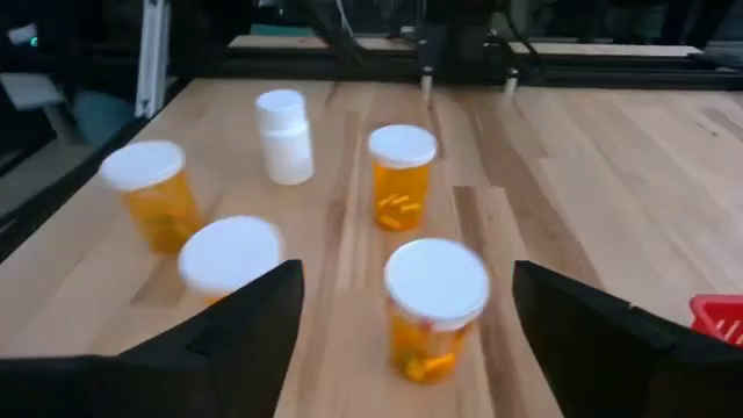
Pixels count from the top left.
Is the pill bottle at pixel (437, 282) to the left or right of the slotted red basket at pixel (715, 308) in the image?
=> Left
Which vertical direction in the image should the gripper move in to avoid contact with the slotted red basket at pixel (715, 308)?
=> Up
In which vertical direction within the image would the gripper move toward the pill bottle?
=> Down
